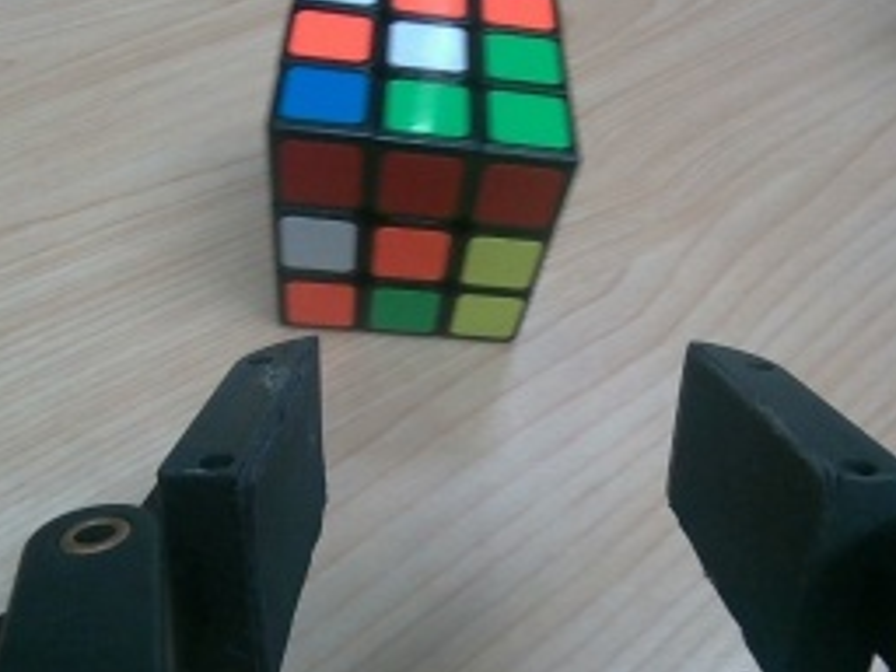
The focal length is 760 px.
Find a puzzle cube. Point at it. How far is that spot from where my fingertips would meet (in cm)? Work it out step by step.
Where the fingertips would meet: at (495, 425), depth ≈ 11.4 cm
Puzzle cube: at (421, 148), depth ≈ 13.3 cm
Ahead = object depth − fingertip depth = 13.3 − 11.4 = 1.9 cm
Right of the fingertips ≈ -1.1 cm
Down from the fingertips ≈ -4.7 cm
Distance = √(ahead² + right² + down²) = √(1.9² + (-1.1)² + (-4.7)²) = 5.2 cm
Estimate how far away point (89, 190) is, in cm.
19.1
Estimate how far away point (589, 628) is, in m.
0.146
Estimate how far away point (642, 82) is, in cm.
24.5
